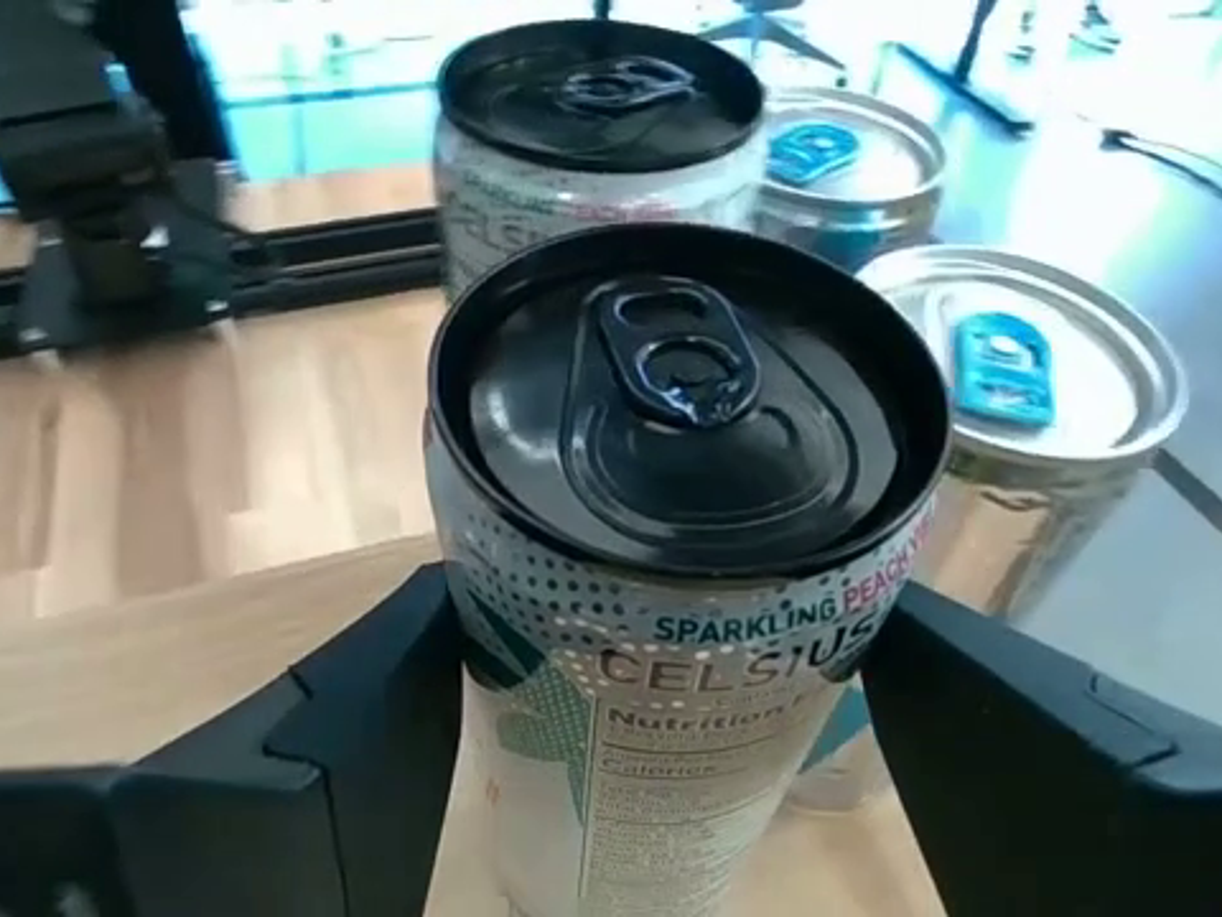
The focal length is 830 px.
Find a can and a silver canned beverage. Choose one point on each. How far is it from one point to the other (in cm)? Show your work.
Can: at (602, 113), depth: about 13.1 cm
Silver canned beverage: at (1060, 368), depth: about 12.5 cm
Offset in the image plane: about 8.1 cm
Depth offset = 13.1 - 12.5 = 0.6 cm
Distance = sqrt(offset in the image plane^2 + depth offset^2) = sqrt(8.1^2 + 0.6^2) = 8.1 cm
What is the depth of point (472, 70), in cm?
13.5
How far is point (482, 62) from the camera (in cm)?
13.6
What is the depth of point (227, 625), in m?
0.24
